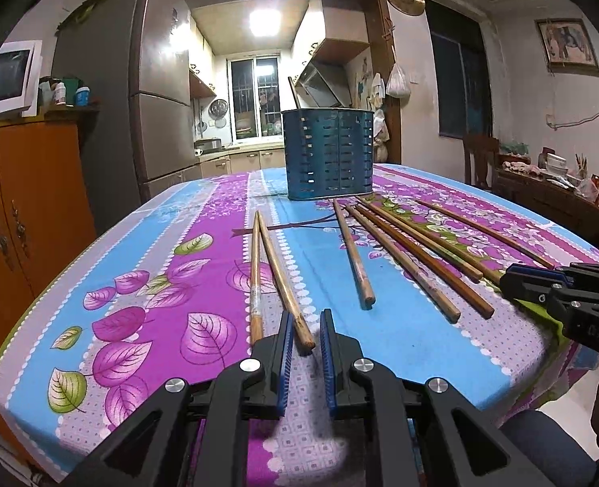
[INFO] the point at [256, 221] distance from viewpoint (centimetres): 29.0
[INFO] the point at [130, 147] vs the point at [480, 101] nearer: point at [130, 147]
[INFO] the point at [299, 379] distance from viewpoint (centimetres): 9.9
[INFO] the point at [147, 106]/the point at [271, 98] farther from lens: point at [271, 98]
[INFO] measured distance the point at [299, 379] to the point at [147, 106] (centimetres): 101.0
